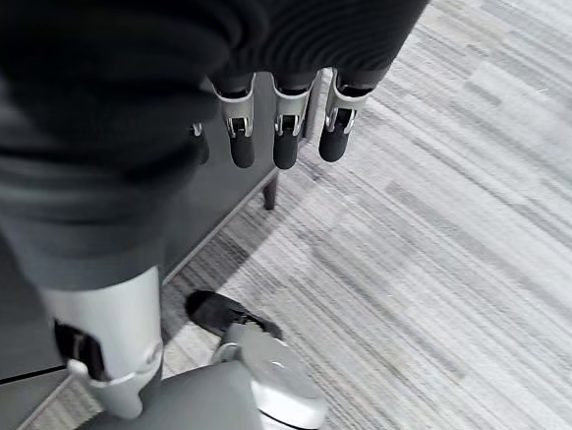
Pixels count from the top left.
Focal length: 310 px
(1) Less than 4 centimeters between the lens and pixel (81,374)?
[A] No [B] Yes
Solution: A
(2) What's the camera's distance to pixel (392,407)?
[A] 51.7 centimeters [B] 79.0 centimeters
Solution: A
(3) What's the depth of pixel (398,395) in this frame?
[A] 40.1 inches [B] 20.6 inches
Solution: B
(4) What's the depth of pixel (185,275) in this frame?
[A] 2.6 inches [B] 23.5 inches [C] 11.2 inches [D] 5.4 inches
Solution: B
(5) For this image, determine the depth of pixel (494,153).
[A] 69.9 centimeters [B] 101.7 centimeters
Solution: A
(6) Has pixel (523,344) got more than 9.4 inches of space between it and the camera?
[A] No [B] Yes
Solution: B
